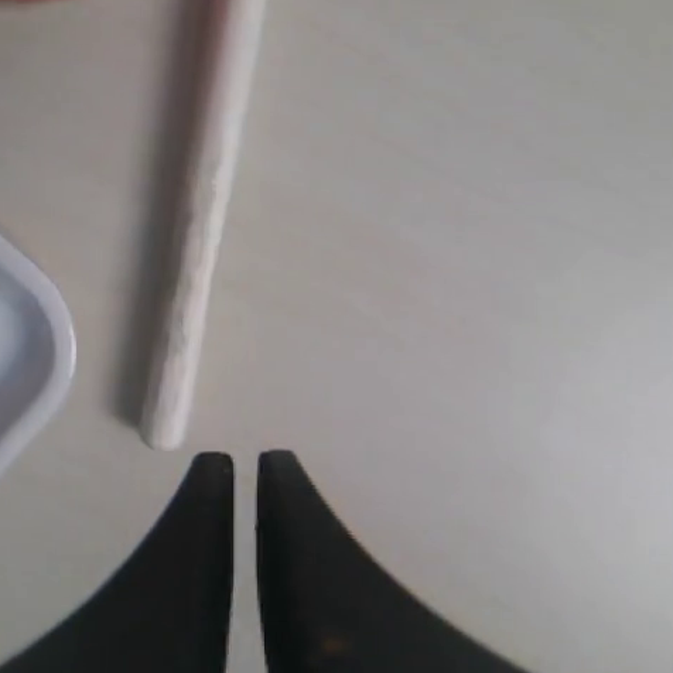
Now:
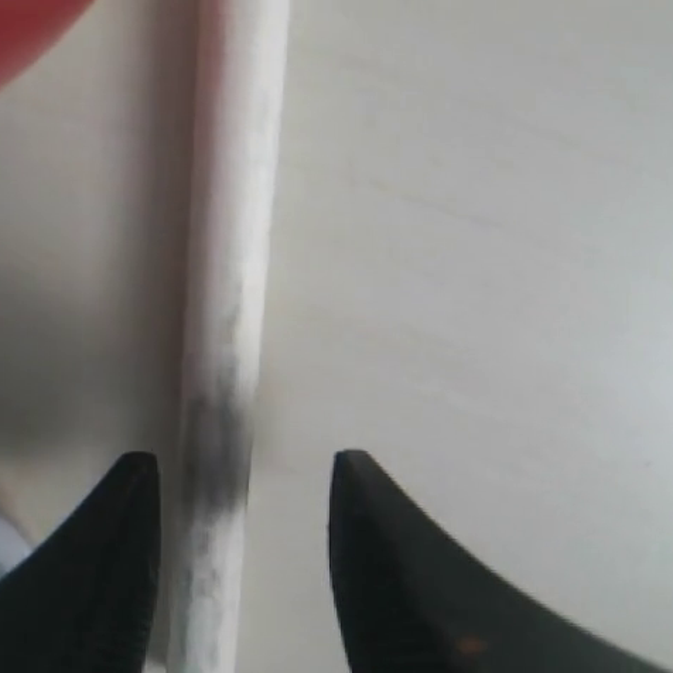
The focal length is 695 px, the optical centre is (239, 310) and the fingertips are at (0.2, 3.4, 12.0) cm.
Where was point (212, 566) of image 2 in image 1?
[183, 333]
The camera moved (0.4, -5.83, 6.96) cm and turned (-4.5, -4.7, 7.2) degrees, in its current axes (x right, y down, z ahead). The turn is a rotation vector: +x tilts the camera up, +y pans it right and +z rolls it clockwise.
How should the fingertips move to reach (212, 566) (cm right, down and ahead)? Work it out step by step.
Same point in image 1: (183, 333)
Lens distortion: small
Without the rotation = (183, 333) rotated by (4.5, 4.7, -7.2) degrees = (240, 282)
Shift in y = 282 - 566 = -284 px
Pixels from centre = 282 - 310 = -28 px
Depth = (focal length * move down - pixels from centre * move ahead) / shift = (695 * (-5.83) - (-28) * 6.96) / (-284) = (-4051.85 - (-194.88)) / (-284) = -3856.97 / (-284) = 13.6 cm
Right of the camera = (x - centre x) * depth / focal length = (212 - 239) * 13.6 / 695 = -0.5 cm
Down from the camera = (y - centre y) * depth / focal length = (566 - 310) * 13.6 / 695 = 5.0 cm
From the fingertips = (right, down, depth) - fingertips = (-0.5, 5.0, 13.6) - (0.2, 3.4, 12.0) = (-0.7, 1.6, 1.6) cm
Between the fingers? no
